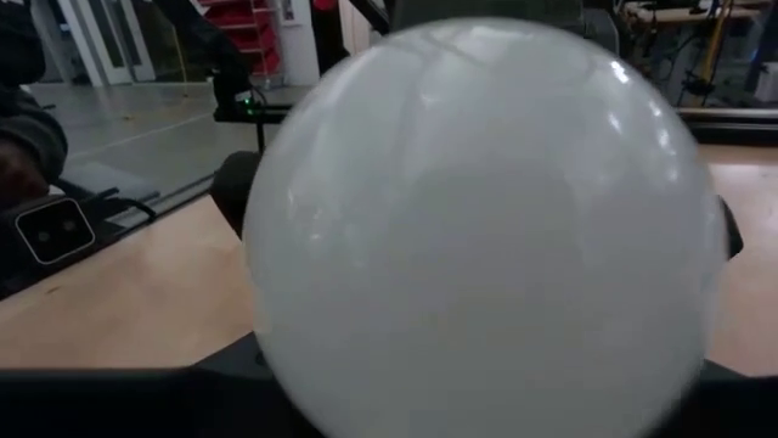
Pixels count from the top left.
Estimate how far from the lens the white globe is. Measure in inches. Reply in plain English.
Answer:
Somewhere near 2.1 inches.
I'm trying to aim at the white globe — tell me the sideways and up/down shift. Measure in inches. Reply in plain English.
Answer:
You'd go 0.1 inches right and 1.4 inches up.
